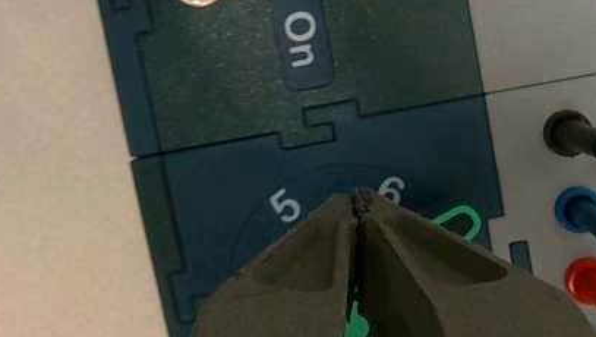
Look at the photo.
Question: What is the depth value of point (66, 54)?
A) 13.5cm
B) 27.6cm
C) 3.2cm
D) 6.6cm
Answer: B)

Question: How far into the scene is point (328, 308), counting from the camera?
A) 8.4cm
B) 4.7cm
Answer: A)

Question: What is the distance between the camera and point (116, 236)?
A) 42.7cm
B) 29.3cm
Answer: B)

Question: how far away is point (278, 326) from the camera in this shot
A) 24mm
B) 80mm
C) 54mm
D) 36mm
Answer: B)

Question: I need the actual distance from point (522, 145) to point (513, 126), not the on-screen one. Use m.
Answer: 0.006m

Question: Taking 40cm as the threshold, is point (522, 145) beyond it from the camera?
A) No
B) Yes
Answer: A)

